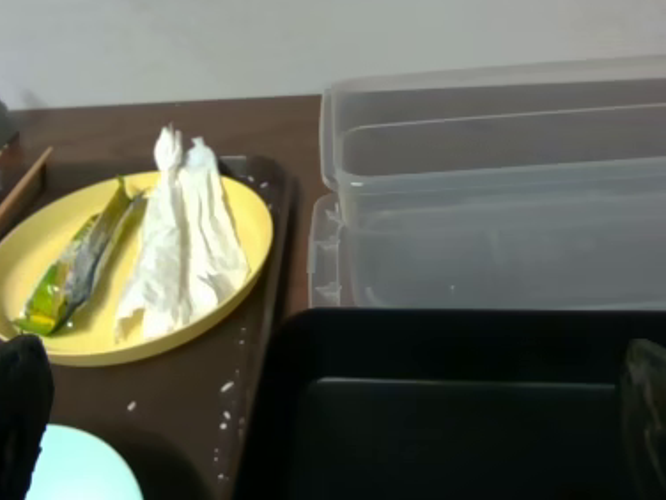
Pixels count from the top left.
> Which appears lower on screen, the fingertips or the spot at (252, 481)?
The spot at (252, 481).
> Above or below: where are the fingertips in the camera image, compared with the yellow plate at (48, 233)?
Below.
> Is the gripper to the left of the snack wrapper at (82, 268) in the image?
No.
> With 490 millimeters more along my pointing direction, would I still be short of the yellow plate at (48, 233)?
No.
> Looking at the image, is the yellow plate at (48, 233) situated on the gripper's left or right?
Left.
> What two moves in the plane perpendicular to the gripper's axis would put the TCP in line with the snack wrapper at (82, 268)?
Left: 154 millimeters and down: 129 millimeters.
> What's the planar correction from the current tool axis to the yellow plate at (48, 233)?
Left: 197 millimeters and down: 131 millimeters.
